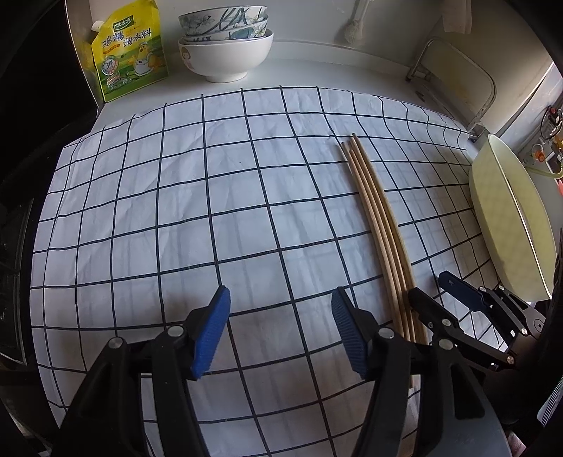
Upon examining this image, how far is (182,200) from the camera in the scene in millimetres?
167

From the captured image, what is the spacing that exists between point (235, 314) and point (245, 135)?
0.552 ft

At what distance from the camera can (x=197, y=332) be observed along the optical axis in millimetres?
80

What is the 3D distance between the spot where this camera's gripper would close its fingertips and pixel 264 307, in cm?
2.2

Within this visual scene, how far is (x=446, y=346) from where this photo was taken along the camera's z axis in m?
0.062

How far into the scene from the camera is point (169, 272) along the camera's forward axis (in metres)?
0.144

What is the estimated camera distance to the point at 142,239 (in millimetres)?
150

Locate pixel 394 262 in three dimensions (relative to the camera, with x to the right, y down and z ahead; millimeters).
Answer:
(96, 22, 164)

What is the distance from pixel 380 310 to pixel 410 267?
47 millimetres

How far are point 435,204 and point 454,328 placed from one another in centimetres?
16.0

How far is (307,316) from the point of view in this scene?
143 mm

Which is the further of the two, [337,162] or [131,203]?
[337,162]

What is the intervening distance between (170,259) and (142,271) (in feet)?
0.088

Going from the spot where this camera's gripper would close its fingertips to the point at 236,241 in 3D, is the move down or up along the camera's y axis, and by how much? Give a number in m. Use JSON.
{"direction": "up", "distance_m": 0.030}

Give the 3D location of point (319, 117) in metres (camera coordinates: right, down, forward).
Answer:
(0.046, -0.140, 0.225)

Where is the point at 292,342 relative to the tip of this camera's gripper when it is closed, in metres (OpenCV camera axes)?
(0.008, 0.039, 0.005)

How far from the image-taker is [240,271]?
0.151 m

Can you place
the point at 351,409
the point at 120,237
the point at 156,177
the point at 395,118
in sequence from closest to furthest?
the point at 351,409 < the point at 120,237 < the point at 156,177 < the point at 395,118

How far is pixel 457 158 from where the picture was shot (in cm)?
25.7

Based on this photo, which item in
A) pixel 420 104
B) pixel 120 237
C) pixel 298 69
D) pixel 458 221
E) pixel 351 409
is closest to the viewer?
pixel 351 409

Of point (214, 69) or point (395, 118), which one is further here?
point (395, 118)

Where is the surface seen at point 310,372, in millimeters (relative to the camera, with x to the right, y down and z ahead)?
(21, 95, 127)

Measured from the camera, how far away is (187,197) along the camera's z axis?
16.9cm

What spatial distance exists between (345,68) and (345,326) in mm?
458

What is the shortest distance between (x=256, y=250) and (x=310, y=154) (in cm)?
11.2

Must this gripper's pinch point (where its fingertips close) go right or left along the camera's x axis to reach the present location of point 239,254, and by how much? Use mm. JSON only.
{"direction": "left", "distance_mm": 30}

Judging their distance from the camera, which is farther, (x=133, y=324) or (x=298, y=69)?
(x=298, y=69)
